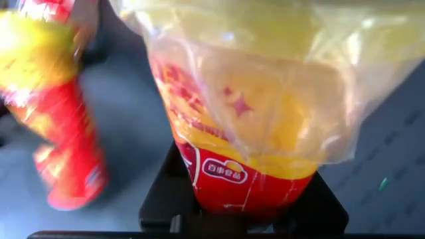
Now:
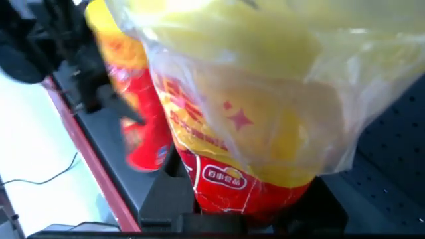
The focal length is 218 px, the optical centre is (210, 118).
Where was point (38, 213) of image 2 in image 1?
out of view
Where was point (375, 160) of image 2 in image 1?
out of view
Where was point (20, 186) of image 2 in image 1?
out of view
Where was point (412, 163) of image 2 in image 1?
out of view
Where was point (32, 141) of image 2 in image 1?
out of view
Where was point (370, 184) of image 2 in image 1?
out of view
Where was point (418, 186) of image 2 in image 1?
out of view
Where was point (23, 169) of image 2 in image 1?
out of view
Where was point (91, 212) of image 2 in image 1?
out of view
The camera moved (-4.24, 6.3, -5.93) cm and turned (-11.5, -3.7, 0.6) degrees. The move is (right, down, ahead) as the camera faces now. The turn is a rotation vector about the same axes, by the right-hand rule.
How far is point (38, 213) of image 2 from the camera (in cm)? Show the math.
In image 1: out of view, so can't triangulate
Depth ≈ 126.9 cm
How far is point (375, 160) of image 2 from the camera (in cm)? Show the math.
In image 1: out of view, so can't triangulate
Depth ≈ 34.9 cm
